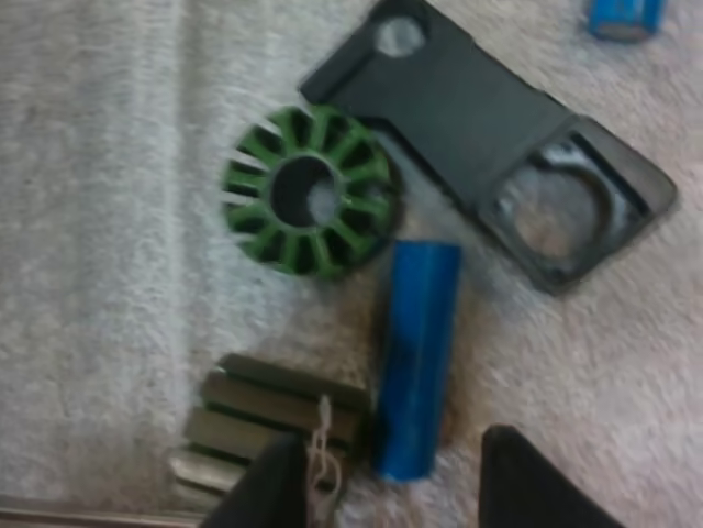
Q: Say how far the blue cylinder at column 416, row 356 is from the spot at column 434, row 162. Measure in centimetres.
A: approximately 4.9cm
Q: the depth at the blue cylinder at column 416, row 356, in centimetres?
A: approximately 16.8cm
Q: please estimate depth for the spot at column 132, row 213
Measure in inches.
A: approximately 7.6in
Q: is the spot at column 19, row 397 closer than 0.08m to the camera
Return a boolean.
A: false
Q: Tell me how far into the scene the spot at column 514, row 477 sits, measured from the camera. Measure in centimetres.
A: approximately 9.4cm
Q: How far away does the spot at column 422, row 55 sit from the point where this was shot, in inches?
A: approximately 6.6in
